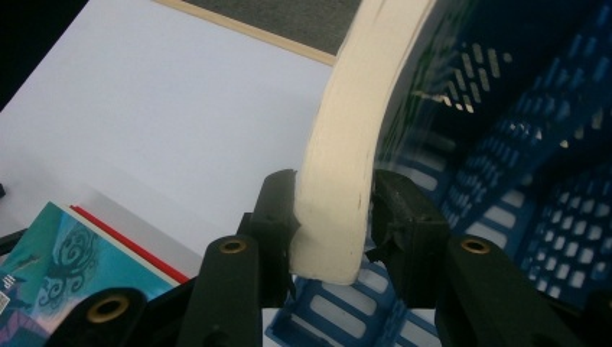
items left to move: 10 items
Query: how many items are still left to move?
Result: there are 10 items left to move.
Query: the depth at the spot @ (x=347, y=138)? (Unit: m) Format: JSON
Result: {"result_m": 0.081}
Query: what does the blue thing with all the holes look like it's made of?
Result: it looks like it's made of plastic.
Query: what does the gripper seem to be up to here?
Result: moving a held book at a basket
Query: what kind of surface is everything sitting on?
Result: things are on a plain white tabletop with a light wood-coloured edge.
